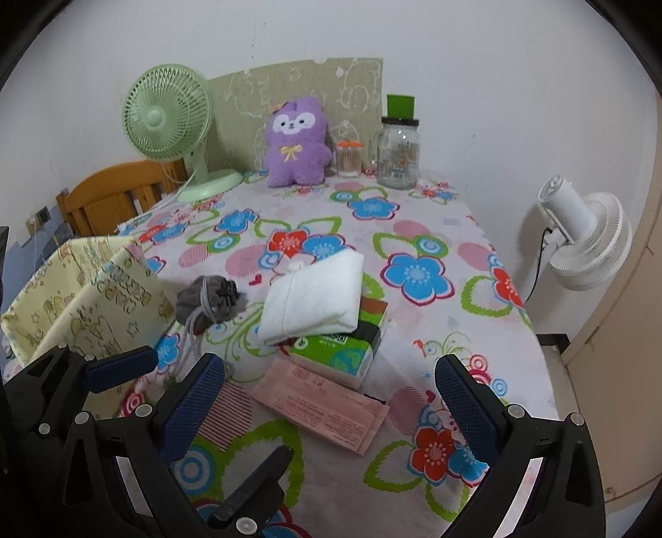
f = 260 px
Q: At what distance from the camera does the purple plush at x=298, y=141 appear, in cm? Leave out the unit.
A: 45.0
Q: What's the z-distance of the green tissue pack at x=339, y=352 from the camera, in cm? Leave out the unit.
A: 17.1
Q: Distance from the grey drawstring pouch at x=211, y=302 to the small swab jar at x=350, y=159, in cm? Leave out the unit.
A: 43.1
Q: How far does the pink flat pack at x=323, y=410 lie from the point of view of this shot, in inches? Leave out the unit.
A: 6.1
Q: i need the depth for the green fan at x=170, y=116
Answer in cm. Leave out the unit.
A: 33.1
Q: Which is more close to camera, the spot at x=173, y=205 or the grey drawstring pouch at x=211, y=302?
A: grey drawstring pouch at x=211, y=302
